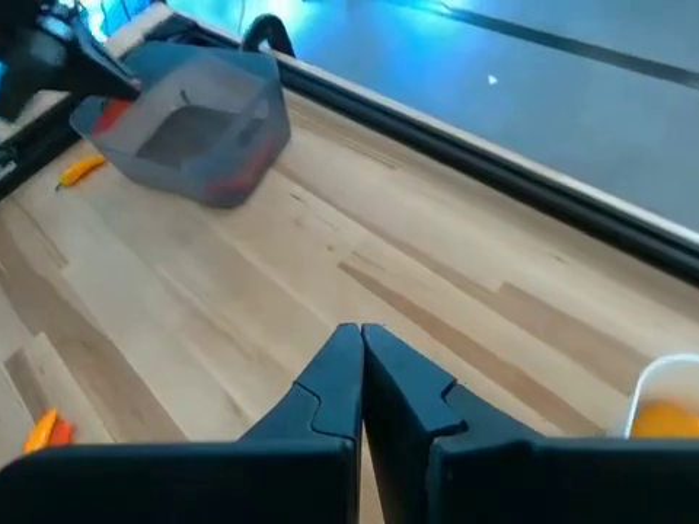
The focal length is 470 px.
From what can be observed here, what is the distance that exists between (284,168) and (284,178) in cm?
1.4

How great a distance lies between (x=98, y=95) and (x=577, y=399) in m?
0.421

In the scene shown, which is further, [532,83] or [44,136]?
[532,83]

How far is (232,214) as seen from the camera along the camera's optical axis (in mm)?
461

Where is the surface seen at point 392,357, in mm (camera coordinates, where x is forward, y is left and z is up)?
(87, -8, -17)

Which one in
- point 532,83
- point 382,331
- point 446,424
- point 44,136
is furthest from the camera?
point 532,83

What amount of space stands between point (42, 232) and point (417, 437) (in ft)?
1.834

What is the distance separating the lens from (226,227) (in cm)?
45.2

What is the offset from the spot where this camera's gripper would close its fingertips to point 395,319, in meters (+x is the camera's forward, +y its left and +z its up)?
(0.258, -0.031, -0.025)

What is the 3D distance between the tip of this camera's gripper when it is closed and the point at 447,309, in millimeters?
265

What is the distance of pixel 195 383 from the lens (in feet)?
1.212

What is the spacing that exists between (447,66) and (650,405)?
184.2 cm

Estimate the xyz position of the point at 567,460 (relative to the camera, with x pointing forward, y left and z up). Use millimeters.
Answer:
(36, -16, -15)

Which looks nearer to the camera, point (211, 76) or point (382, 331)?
point (382, 331)

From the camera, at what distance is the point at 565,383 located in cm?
32.1

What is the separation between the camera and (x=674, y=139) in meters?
1.491

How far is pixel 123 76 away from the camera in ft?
1.213

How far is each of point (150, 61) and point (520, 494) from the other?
596 millimetres

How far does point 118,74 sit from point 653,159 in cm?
155.5

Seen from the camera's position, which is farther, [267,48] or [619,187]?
[619,187]

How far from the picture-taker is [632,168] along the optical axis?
1.460 m

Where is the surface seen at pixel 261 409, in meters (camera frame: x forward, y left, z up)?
(0.349, 0.066, -0.110)

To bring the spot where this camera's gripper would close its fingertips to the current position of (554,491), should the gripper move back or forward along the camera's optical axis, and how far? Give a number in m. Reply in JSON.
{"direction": "back", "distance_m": 0.072}

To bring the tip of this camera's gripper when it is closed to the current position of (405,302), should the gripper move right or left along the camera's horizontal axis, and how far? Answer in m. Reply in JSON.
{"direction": "right", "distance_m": 0.039}

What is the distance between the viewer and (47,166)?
56.2 centimetres

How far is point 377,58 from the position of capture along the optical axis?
2.003 meters

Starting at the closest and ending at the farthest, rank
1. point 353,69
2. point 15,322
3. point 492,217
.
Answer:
point 492,217
point 15,322
point 353,69
